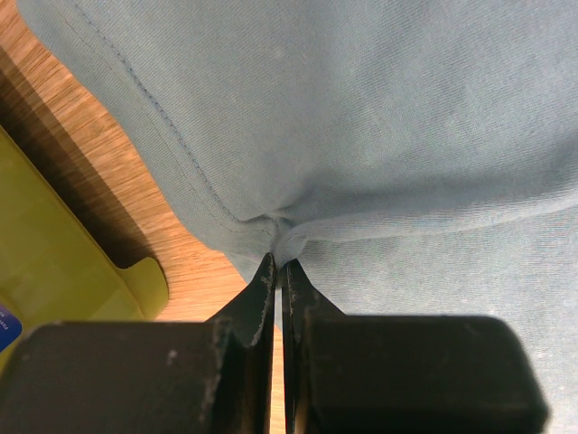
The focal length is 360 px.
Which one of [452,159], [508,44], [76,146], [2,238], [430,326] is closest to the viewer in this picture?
[430,326]

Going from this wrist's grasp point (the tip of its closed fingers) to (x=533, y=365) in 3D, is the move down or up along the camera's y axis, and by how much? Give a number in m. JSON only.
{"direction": "down", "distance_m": 0.041}

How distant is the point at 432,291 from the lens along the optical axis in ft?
0.455

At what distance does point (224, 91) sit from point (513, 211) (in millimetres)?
98

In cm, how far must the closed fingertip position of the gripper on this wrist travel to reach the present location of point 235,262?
3.1

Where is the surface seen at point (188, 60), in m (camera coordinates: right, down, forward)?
(-0.033, -0.051, 0.114)

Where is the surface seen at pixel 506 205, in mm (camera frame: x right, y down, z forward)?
(64, -4, 104)

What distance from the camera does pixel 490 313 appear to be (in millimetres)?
134

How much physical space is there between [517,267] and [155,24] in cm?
14.3

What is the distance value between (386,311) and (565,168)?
0.085m

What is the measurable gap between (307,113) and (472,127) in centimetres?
5.0

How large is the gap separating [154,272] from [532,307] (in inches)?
6.80

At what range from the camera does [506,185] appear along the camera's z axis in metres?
0.105

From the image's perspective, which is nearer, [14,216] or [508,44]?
[508,44]

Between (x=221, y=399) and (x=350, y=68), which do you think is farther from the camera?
(x=350, y=68)

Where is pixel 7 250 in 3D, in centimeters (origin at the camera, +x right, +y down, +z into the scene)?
(-10.4, 1.1, 12.9)

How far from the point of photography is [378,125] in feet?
0.360

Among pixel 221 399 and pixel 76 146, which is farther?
pixel 76 146

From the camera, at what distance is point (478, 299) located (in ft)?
0.436

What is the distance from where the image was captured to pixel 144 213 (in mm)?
176

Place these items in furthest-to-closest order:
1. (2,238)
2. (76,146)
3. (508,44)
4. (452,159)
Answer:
(76,146) > (2,238) > (452,159) > (508,44)

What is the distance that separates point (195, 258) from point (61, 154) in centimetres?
8.2

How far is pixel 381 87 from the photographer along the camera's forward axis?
0.338 ft

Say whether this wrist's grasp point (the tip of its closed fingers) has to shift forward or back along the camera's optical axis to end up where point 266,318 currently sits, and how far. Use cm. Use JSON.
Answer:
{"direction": "back", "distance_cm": 6.5}

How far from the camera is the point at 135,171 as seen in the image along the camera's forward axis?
0.528 ft

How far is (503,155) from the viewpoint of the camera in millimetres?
103

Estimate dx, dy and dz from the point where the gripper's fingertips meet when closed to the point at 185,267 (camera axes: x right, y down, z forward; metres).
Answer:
(-0.052, 0.008, 0.040)
